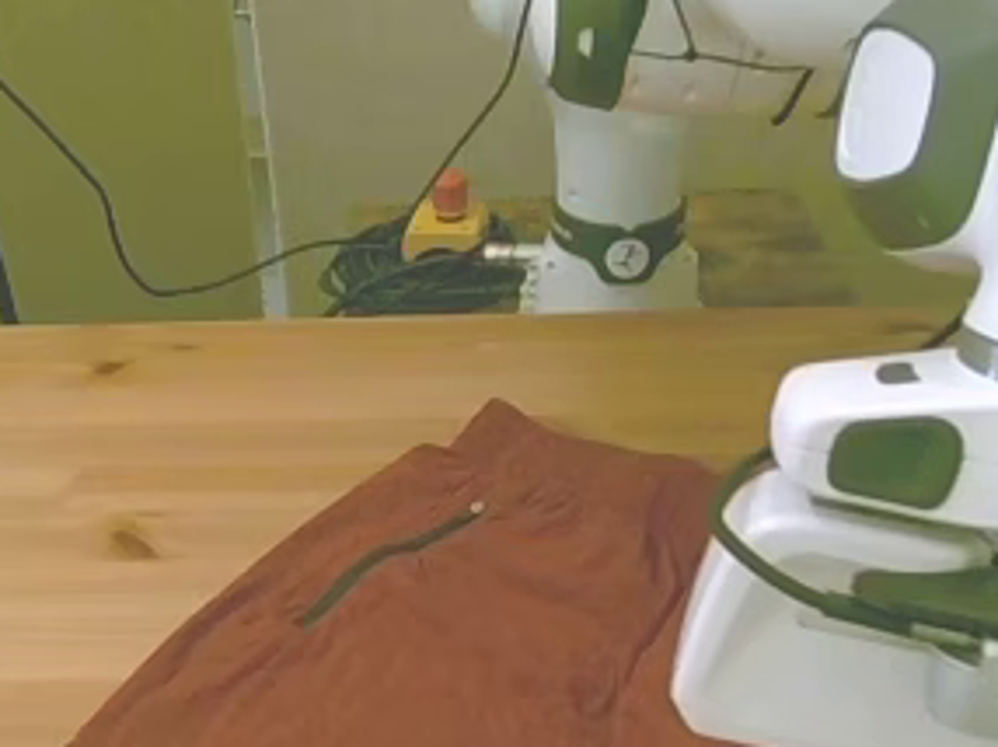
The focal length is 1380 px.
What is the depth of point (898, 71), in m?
0.392
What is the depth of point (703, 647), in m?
0.380
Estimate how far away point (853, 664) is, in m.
0.375
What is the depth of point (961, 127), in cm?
36.9
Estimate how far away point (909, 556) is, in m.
0.361
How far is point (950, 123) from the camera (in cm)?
37.1
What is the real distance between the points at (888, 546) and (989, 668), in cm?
4.6
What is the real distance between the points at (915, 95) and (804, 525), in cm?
12.4
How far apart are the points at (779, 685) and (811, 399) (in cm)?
8.1
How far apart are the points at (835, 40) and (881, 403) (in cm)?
29.7
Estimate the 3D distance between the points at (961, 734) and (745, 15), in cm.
35.2
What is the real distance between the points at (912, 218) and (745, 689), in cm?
14.1
